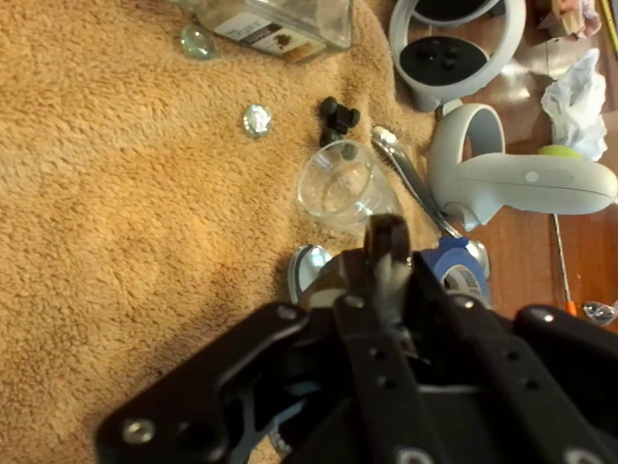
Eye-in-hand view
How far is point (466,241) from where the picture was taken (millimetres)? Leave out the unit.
392
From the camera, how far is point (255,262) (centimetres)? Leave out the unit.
26.1
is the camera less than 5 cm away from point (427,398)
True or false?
False.
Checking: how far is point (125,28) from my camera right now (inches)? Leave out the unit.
8.6
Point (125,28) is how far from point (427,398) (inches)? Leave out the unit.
8.3
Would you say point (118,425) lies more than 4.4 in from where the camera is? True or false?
False.
